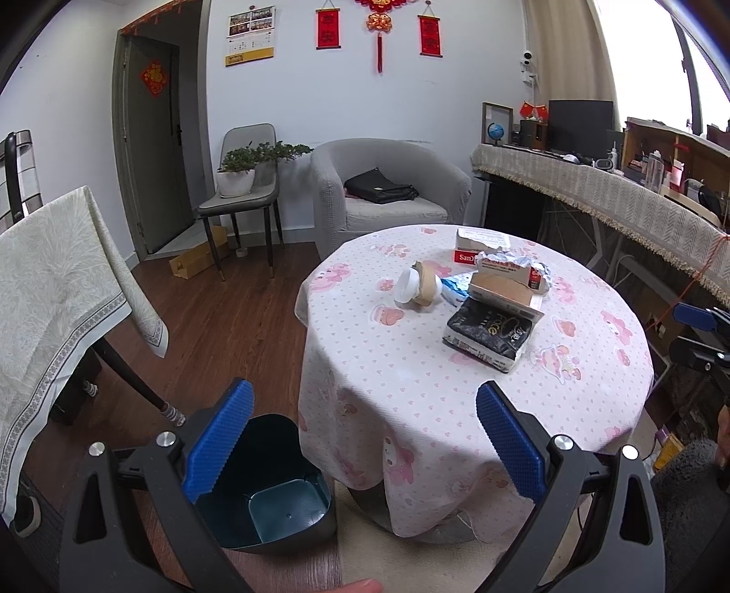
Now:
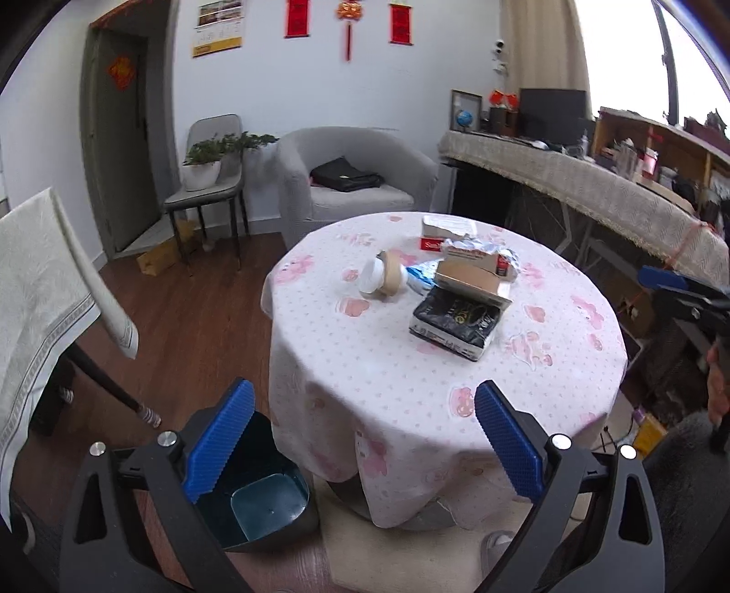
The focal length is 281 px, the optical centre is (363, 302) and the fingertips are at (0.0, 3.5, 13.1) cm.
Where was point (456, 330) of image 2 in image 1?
[488, 341]
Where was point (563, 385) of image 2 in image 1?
[590, 399]
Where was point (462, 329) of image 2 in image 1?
[495, 340]
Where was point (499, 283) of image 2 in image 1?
[532, 296]
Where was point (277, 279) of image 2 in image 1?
[312, 286]
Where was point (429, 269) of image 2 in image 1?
[463, 281]
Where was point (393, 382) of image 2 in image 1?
[425, 390]
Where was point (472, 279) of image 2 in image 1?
[505, 291]
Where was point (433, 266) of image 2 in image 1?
[467, 278]
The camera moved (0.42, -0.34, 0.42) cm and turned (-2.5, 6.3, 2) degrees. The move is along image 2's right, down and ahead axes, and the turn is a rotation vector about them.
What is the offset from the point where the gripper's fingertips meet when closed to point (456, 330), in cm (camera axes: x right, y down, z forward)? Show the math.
Same point in image 1: (488, 341)
Lens distortion: small
With the camera's turn undone = (488, 341) rotated by (2.5, -6.3, -2) degrees = (453, 324)
Shift in y = 324 − 330 = -6 px, too small to triangulate
Depth by eye ≈ 23.1 cm
Right of the camera ≈ 8.0 cm
Down from the camera ≈ 2.4 cm
From the fingertips = (right, down, depth) − fingertips = (8.0, 2.4, 23.1) − (0.0, 3.5, 13.1) = (8.0, -1.1, 10.0) cm
Between the fingers? no
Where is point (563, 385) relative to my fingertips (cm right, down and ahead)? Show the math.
Same point in image 1: (590, 399)
Lens distortion: too large to triangulate
Depth by eye ≈ 20.1 cm
Right of the camera ≈ 18.3 cm
Down from the camera ≈ 7.6 cm
From the fingertips = (right, down, depth) − fingertips = (18.3, 7.6, 20.1) − (0.0, 3.5, 13.1) = (18.3, 4.1, 7.0) cm
Between the fingers? no
